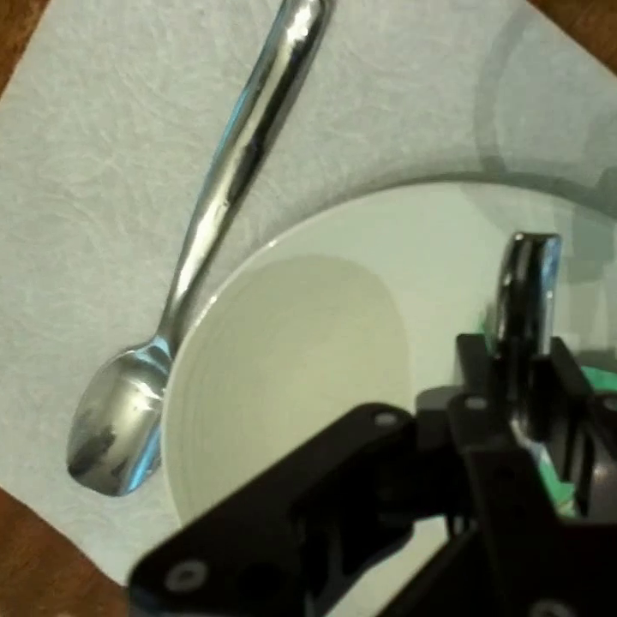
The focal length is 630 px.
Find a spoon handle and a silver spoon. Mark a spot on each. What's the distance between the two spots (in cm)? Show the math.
Spoon handle: at (272, 86), depth ≈ 21.5 cm
Silver spoon: at (112, 455), depth ≈ 25.2 cm
Gap in the image plane ≈ 15.2 cm
Depth gap = 25.2 − 21.5 = 3.7 cm
Distance = √(gap in the image plane² + depth gap²) = √(15.2² + 3.7²) = 15.6 cm
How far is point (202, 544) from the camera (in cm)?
8.8
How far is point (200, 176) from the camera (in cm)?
23.1
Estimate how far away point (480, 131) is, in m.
0.218
